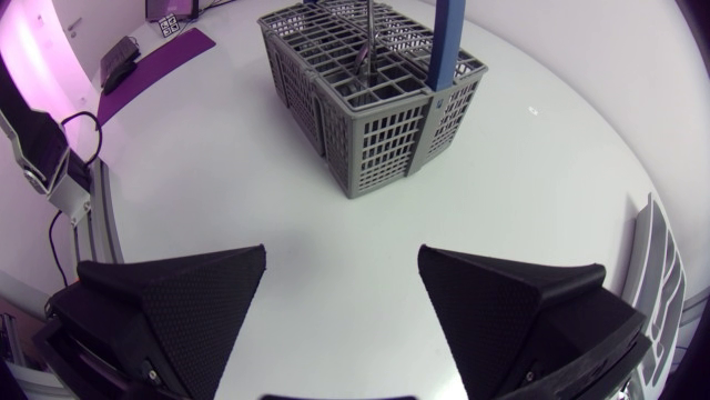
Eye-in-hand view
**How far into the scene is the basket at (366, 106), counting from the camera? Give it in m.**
Roughly 0.150 m

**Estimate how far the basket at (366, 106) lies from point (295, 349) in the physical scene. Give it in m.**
Roughly 0.198 m

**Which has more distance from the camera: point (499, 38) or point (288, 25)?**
Point (499, 38)

